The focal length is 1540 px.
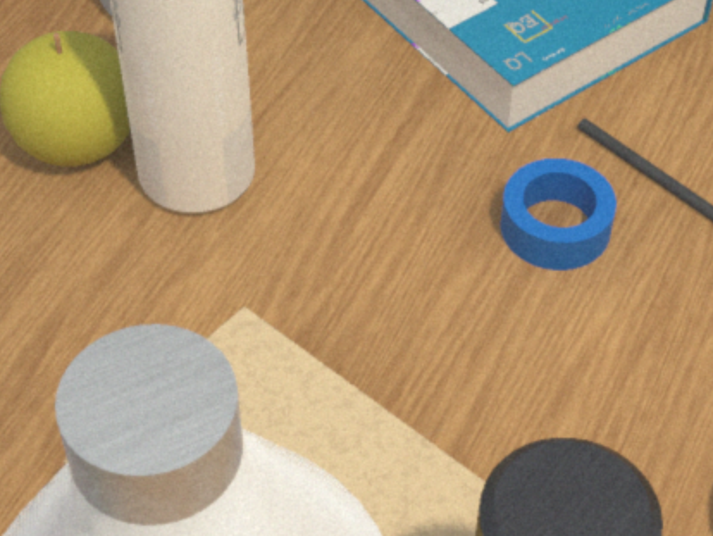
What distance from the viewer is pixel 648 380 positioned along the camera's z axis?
0.634 metres

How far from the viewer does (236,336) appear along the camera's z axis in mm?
622

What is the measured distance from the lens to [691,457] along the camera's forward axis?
24.05 inches

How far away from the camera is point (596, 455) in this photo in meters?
0.454

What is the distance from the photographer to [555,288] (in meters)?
0.664

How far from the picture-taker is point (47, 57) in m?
0.672

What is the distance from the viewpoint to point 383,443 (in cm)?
59.0

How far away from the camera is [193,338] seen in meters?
0.262

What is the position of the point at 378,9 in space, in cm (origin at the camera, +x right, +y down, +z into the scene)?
(1.1, -13.0, 77.4)

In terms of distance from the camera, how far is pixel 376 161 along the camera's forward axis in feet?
2.331
